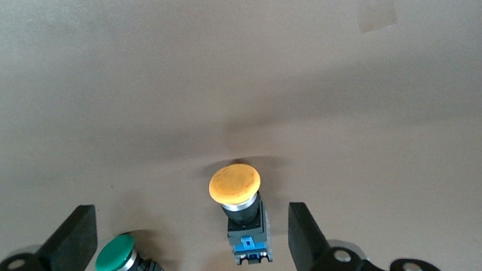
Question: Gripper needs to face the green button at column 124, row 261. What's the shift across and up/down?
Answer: 6.8cm to the left; 9.8cm down

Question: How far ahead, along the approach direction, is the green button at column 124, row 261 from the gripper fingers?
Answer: roughly 10.8cm

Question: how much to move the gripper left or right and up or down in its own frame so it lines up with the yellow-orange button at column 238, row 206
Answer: 2.8cm to the right; 3.0cm down

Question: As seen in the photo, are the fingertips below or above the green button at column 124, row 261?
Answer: above

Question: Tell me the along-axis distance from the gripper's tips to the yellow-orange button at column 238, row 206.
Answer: roughly 7.0cm

